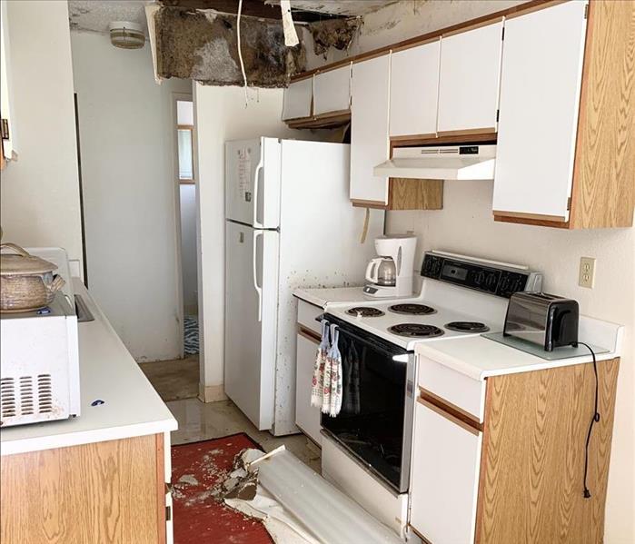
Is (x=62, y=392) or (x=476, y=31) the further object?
(x=476, y=31)

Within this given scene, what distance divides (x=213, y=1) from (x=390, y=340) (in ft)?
7.84

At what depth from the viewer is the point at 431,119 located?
2.57m

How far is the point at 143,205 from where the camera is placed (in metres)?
4.62

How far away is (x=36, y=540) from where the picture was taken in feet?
4.66

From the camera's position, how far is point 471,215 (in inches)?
112

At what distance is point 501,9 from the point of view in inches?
102

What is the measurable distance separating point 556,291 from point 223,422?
7.22 feet

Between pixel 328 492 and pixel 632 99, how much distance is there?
6.54 feet

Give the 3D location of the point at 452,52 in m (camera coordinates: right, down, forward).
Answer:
(0.55, -0.90, 2.41)

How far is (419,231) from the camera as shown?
3.24 metres

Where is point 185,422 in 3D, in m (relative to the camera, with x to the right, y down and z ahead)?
(-0.83, 0.94, 3.69)

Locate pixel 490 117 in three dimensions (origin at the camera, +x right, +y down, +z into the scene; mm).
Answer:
(660, -591, 2250)

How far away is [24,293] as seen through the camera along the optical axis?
1375mm

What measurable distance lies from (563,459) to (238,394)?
2143 millimetres

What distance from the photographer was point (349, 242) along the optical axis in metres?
3.51

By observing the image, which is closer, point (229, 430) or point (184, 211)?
point (229, 430)

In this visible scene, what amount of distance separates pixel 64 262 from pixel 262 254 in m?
1.10

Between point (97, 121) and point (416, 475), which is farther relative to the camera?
point (97, 121)

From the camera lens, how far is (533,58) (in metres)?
2.05

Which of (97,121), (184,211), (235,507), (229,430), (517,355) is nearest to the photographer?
(517,355)

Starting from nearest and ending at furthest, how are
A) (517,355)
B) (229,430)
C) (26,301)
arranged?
(26,301)
(517,355)
(229,430)

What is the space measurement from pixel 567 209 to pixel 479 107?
1.87 feet
